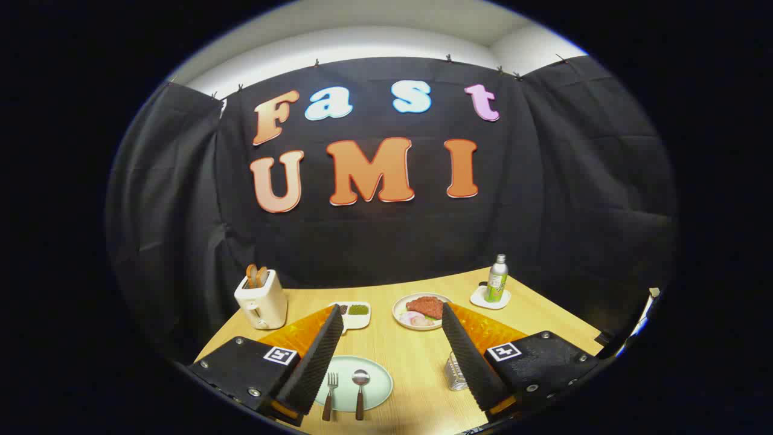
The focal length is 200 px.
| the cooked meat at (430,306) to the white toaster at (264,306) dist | 512 millimetres. |
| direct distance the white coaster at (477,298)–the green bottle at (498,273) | 148 millimetres. |
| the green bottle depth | 531 millimetres. |
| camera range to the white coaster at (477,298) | 607 millimetres. |
